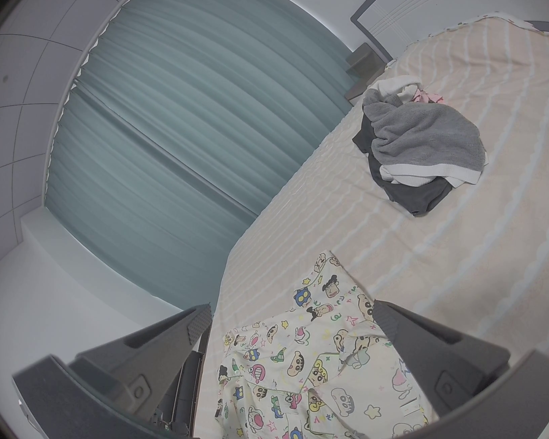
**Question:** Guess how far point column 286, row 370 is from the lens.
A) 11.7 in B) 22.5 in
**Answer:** A) 11.7 in

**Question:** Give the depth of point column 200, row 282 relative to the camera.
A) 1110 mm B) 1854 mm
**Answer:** B) 1854 mm

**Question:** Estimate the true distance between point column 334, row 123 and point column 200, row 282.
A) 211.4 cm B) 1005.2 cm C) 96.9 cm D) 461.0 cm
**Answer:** A) 211.4 cm

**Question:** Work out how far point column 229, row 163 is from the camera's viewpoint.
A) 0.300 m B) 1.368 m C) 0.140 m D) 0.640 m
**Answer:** B) 1.368 m

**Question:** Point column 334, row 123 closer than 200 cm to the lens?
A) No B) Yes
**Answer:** B) Yes

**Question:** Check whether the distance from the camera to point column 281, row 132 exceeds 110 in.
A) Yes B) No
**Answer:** B) No

